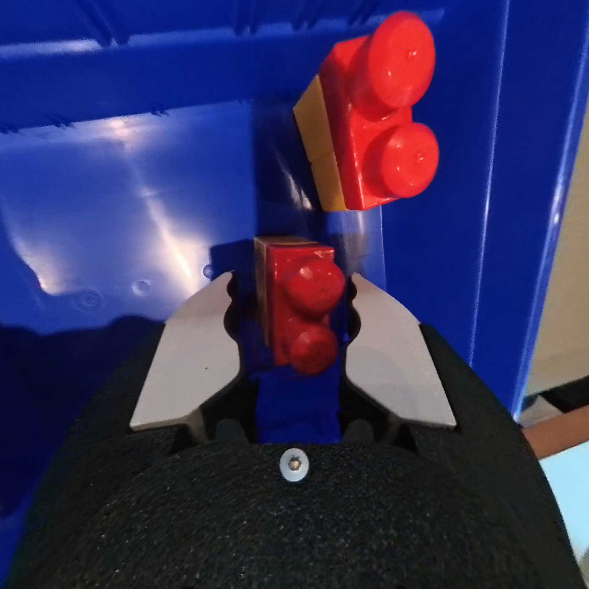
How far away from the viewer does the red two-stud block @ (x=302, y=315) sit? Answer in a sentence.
The distance between the lens and the red two-stud block @ (x=302, y=315) is 11.9 cm.

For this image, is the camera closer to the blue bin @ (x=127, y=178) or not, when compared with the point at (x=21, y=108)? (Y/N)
N

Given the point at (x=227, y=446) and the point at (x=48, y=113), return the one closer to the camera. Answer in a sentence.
In this photo, of the point at (x=227, y=446) and the point at (x=48, y=113), the one closer to the camera is the point at (x=227, y=446).

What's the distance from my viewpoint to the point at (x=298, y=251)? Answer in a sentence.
The depth of the point at (x=298, y=251) is 11.8 cm.

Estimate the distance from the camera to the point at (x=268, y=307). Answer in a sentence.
The camera is separated from the point at (x=268, y=307) by 13.2 cm.

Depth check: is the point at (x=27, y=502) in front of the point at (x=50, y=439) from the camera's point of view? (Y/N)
Y

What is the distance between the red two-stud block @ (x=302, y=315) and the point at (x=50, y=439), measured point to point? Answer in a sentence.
Measured in 3D, the distance from the red two-stud block @ (x=302, y=315) to the point at (x=50, y=439) is 19.4 cm.

